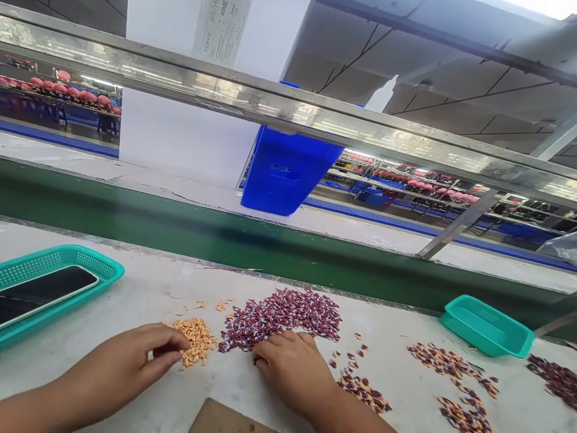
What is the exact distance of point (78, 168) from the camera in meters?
0.78

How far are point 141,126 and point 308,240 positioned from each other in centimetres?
112.9

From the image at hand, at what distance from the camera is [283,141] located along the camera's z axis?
86.1 cm

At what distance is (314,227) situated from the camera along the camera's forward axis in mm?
1066

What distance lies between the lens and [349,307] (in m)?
0.57

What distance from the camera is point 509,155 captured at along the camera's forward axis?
471mm

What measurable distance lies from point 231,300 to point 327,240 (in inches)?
24.07

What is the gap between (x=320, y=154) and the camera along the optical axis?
89.9 cm

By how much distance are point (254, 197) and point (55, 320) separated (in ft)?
2.68

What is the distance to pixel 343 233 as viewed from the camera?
1128 millimetres

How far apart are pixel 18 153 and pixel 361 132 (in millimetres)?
6215

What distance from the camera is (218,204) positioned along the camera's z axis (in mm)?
915

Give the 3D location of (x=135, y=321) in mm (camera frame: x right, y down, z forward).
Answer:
(-248, 228, 313)

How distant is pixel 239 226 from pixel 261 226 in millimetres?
98

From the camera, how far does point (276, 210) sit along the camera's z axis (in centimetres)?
104.3

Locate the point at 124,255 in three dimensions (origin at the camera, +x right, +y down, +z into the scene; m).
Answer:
(-0.369, 0.116, 0.433)

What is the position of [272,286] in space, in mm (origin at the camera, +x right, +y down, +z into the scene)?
(-41, 224, 526)
